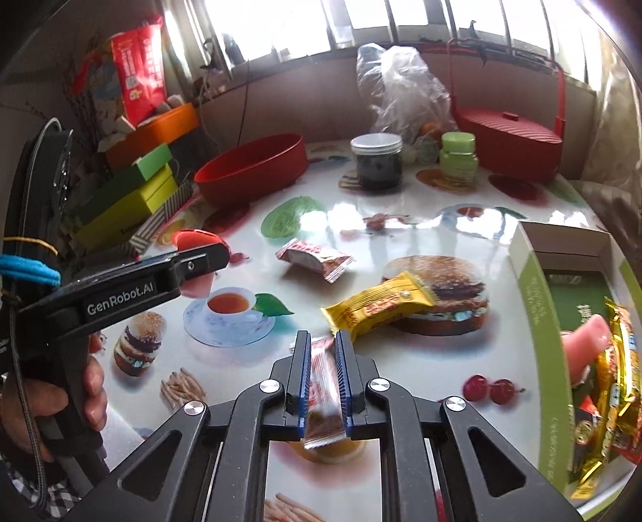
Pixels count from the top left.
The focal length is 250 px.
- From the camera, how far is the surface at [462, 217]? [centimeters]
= 23.7
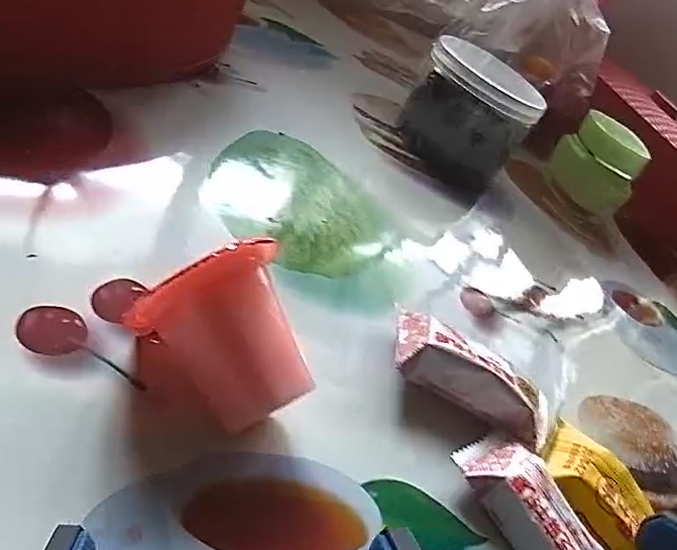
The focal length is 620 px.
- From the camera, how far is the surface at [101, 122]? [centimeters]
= 23.7
